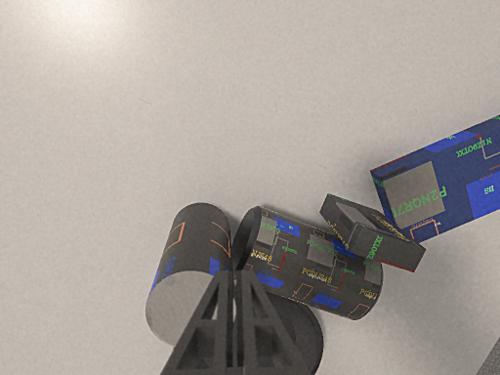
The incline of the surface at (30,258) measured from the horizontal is 0°.
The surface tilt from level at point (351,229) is 90°.
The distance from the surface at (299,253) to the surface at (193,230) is 9 cm.
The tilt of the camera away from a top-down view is 17°.
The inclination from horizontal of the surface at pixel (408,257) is 0°.
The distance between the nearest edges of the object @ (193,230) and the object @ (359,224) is 9 cm.
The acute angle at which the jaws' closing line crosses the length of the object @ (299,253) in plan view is 23°.
